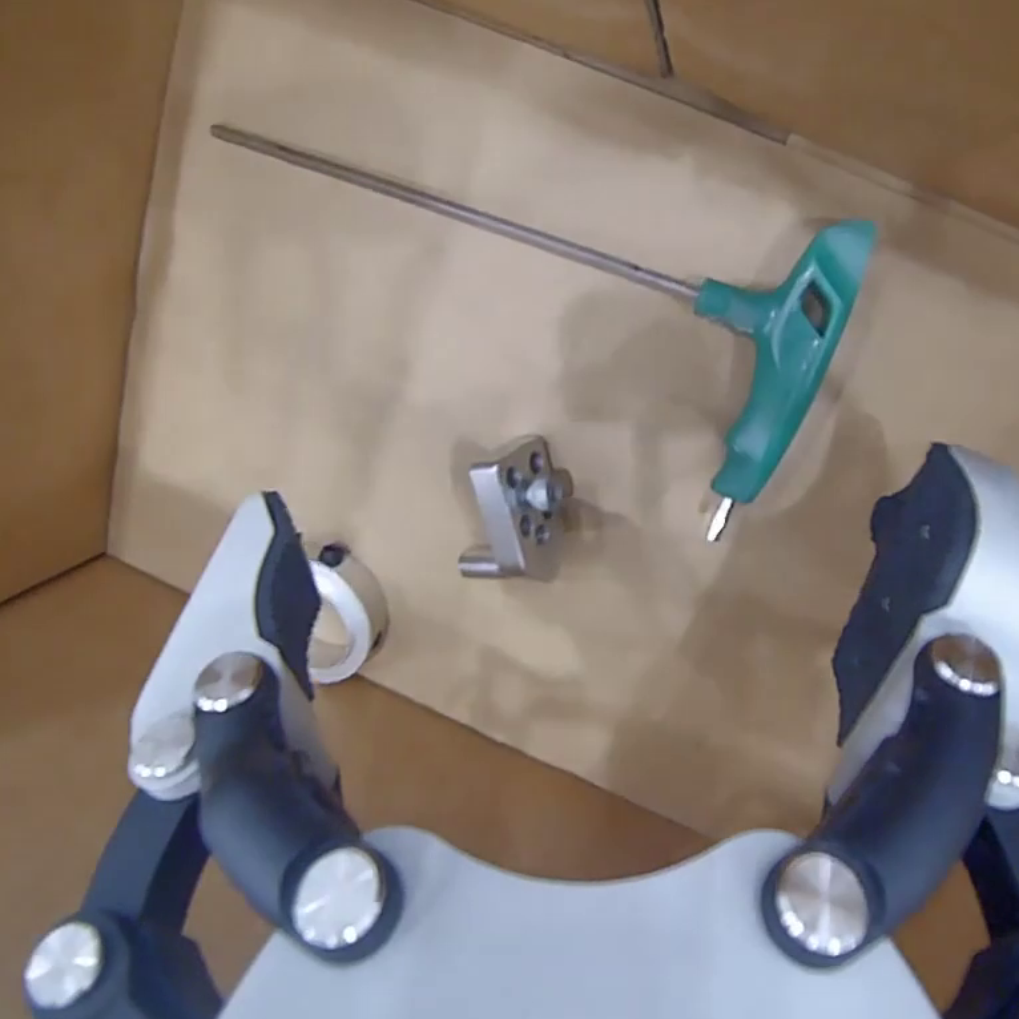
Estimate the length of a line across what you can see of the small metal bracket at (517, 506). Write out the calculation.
Physical size ≈ 3.9 cm
Edges: (510, 578), (524, 439)
Size in the image = √((524 - 510)² + (578 - 439)²) = 140 px
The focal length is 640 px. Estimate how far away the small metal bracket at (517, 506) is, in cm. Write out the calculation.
Depth = focal length × physical size / size in the image = 640 × 3.9 / 140 = 17.8 cm
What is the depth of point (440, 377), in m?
0.194
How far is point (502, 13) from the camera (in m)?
0.151
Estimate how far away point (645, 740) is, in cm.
21.9
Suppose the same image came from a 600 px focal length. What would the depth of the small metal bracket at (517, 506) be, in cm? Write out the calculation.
Depth = focal length × physical size / size in the image = 600 × 3.9 / 140 = 16.7 cm
